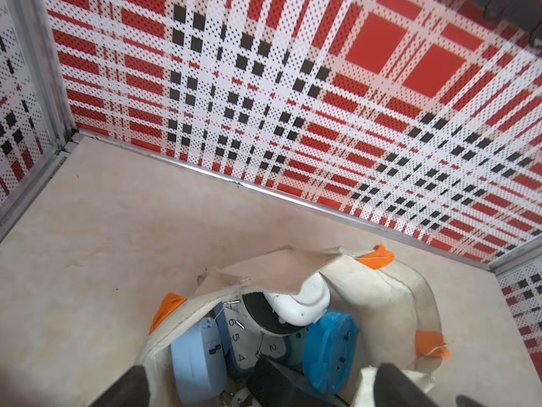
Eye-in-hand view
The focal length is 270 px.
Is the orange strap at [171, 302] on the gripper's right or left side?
left
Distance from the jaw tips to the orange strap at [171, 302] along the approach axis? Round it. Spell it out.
fourteen centimetres
